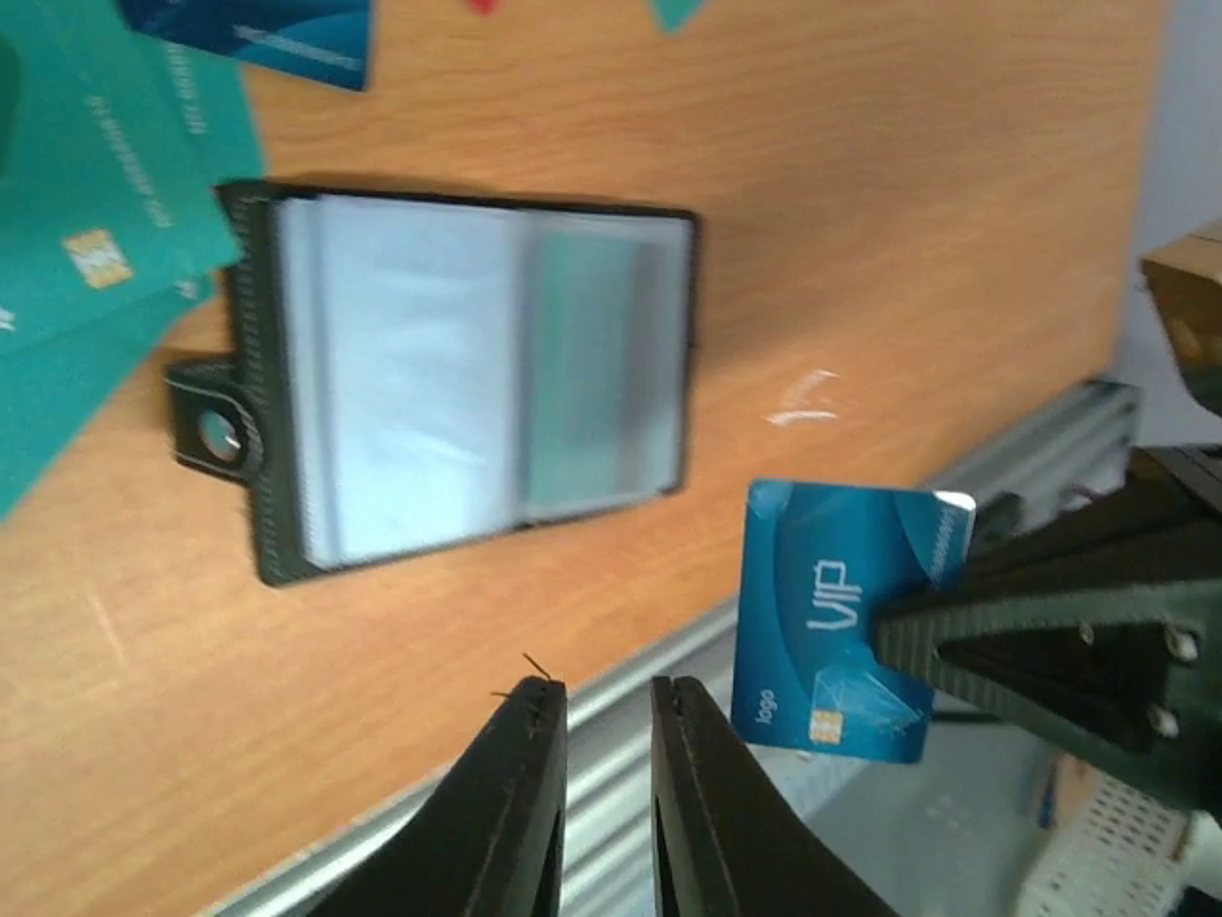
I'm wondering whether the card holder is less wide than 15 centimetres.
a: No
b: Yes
b
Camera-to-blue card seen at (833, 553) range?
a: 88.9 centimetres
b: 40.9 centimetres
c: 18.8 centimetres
c
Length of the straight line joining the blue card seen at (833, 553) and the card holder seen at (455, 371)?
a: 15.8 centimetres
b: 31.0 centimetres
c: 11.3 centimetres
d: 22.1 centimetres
c
